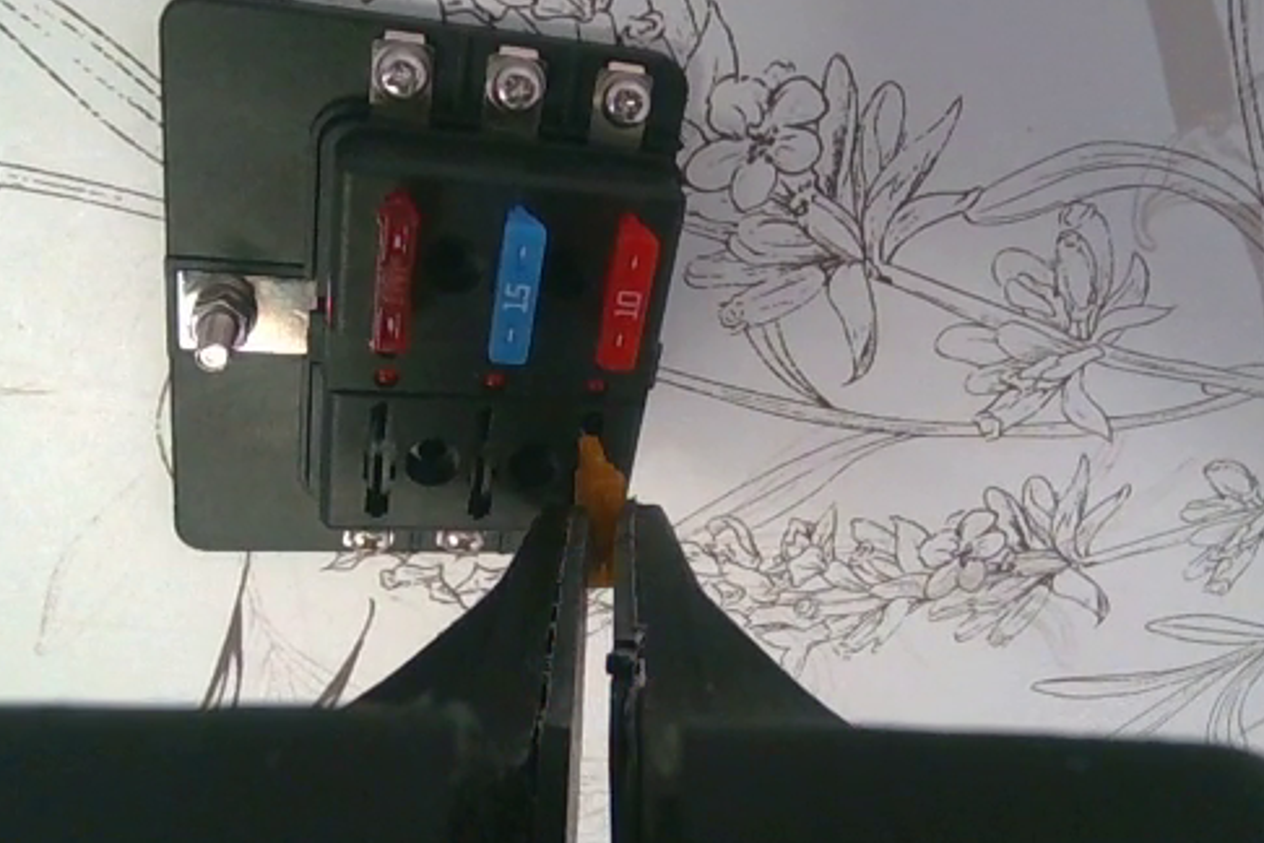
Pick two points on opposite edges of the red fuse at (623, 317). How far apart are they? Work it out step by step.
Actual span ≈ 2.1 cm
Edge pixels: (614, 371), (641, 223)
Span in pixels = √((641 - 614)² + (371 - 223)²) = 150 px
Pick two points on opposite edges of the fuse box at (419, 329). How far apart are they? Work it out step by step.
Actual span ≈ 7.8 cm
Edge pixels: (416, 550), (424, 22)
Span in pixels = √((424 - 416)² + (550 - 22)²) = 528 px
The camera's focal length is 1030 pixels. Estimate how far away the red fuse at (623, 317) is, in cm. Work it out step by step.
Depth = focal length × actual span / span in pixels = 1030 × 2.1 / 150 = 14.4 cm
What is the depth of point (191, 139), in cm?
13.5
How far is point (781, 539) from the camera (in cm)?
19.7
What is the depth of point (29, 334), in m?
0.15
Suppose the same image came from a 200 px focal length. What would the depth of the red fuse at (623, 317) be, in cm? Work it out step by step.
Depth = focal length × actual span / span in pixels = 200 × 2.1 / 150 = 2.8 cm
